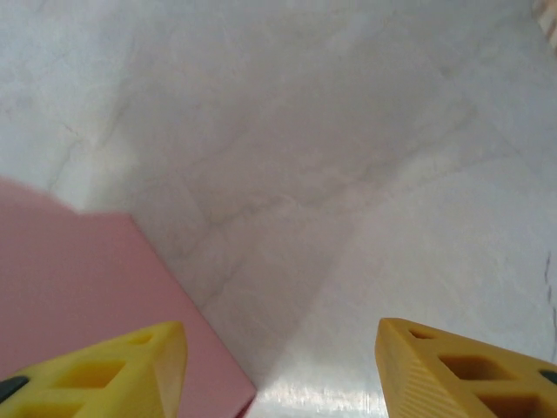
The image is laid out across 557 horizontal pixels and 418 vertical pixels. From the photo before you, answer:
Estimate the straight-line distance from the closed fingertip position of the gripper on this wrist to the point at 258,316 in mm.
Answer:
113

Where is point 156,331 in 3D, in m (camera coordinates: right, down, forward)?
(-0.029, 0.030, 0.083)

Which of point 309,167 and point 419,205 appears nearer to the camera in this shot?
point 419,205

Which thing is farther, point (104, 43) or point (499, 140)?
point (104, 43)

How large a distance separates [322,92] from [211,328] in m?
0.157

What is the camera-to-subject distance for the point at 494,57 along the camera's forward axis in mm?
144

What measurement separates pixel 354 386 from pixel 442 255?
82 millimetres

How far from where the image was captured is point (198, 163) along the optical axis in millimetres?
216

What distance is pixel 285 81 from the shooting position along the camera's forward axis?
18.7cm

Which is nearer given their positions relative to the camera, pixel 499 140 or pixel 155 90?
pixel 499 140

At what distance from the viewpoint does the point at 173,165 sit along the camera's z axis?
22.6cm

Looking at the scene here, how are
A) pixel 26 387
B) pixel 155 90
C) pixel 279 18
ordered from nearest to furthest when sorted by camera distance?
pixel 26 387
pixel 279 18
pixel 155 90

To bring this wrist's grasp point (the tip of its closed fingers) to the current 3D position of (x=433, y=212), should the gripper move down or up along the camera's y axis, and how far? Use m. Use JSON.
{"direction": "up", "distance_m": 0.034}

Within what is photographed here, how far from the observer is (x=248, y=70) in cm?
19.7

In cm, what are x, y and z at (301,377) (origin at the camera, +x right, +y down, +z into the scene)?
(1.5, 9.4, 19.2)

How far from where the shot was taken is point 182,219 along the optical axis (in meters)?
0.224

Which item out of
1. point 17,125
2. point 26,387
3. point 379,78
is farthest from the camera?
point 17,125

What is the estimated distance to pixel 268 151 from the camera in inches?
7.63

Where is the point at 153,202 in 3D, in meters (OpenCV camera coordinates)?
(-0.083, -0.005, 0.235)

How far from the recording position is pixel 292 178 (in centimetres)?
18.8

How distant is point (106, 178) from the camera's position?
25.5 centimetres

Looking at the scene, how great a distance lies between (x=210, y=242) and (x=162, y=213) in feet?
0.142

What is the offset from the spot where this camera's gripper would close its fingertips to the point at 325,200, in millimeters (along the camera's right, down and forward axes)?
(26, -40, 87)

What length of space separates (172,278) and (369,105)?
0.533 feet

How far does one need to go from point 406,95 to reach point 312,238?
0.278 ft

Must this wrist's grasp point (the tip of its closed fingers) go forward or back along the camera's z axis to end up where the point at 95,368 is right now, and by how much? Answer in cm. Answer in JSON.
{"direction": "back", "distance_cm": 2.1}

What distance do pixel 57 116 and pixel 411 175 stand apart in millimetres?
277
